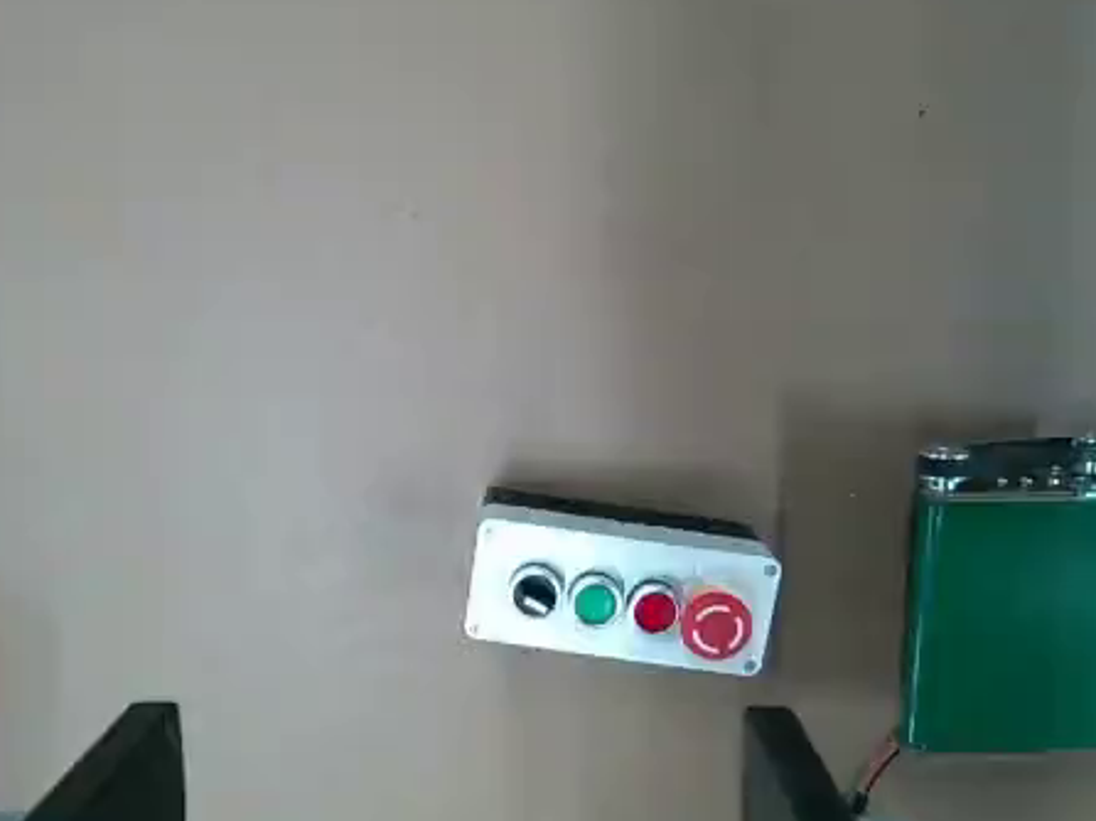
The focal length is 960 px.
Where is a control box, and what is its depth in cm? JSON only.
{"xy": [573, 576], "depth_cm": 52.9}
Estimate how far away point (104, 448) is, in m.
0.58
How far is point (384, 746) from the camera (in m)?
0.62
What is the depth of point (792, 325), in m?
0.57
